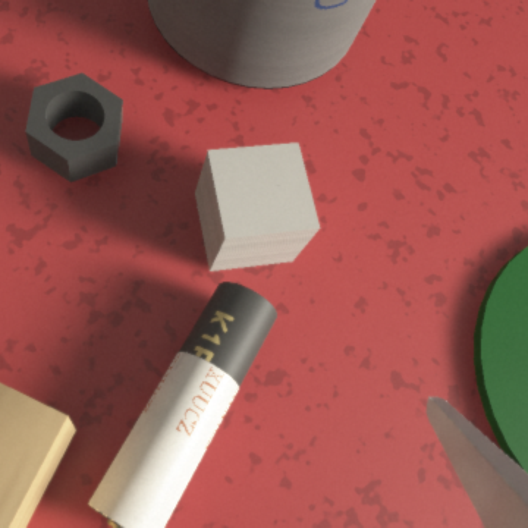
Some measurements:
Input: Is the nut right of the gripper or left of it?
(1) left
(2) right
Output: 1
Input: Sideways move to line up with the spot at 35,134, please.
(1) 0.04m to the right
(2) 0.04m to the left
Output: 2
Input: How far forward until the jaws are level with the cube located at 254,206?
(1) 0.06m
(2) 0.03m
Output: 1
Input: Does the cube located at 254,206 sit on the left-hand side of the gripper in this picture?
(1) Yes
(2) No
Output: 2
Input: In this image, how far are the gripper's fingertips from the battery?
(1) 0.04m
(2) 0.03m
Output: 1
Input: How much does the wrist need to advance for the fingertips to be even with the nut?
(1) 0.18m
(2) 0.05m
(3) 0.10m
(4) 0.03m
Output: 3
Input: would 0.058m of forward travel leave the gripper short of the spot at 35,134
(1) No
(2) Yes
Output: 2
